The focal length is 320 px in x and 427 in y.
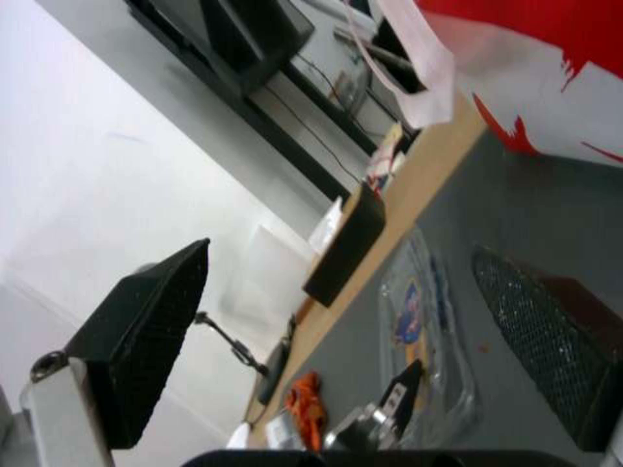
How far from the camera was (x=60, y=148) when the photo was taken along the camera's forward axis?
3.030ft

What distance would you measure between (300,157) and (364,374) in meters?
0.605

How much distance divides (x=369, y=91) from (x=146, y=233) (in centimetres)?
134.9

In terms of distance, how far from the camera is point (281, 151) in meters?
0.961

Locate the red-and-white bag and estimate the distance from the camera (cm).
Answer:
[552, 78], 19.4 cm

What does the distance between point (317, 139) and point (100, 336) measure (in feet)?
3.669

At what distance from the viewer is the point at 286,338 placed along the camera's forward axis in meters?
0.949

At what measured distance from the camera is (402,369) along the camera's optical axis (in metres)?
0.400

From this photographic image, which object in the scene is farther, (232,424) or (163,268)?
(232,424)

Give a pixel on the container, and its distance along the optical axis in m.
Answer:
[422, 338], 0.395 m

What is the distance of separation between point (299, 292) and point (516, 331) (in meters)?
0.882

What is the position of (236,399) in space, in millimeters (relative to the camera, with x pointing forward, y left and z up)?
(1259, 309, -494)

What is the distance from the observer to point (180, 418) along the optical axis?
4.432 feet

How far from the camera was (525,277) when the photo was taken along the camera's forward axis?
0.093 meters

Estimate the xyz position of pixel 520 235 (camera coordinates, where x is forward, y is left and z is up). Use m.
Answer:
(0.328, -0.216, -0.001)

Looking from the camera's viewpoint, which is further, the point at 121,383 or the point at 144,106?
the point at 144,106

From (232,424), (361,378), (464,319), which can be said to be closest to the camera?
(464,319)

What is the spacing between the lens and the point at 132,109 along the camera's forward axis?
33.33 inches

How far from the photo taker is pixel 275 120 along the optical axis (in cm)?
104.3
